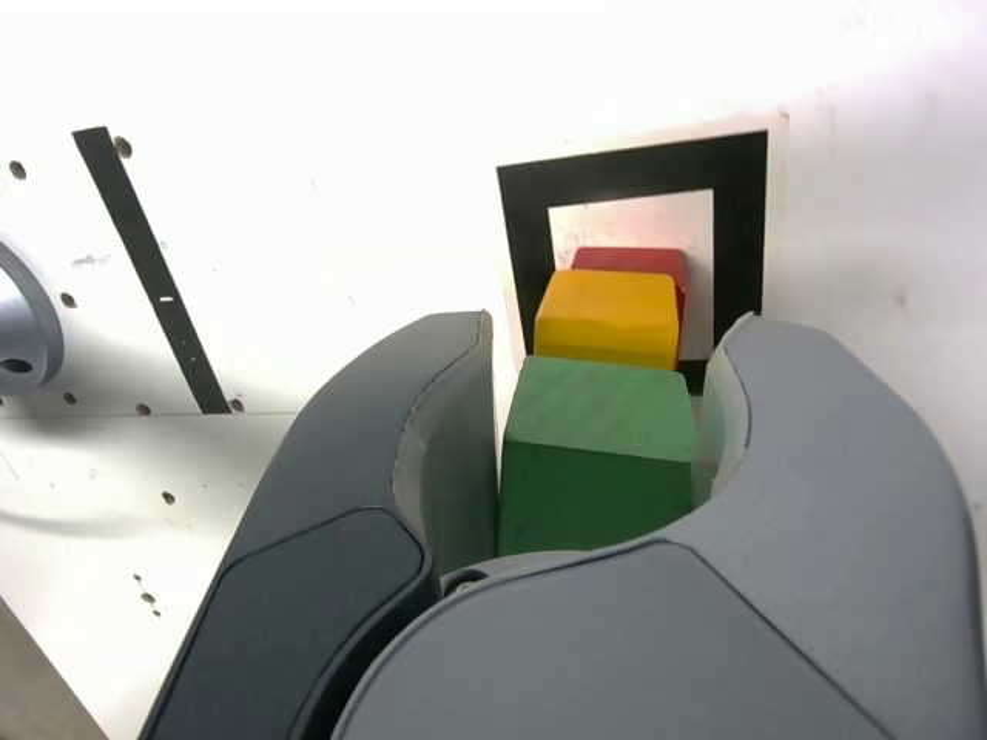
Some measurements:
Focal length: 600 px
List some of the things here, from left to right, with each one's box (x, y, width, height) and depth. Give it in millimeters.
1. yellow block: [535, 270, 145, 100]; 170 mm
2. red block: [572, 247, 116, 78]; 224 mm

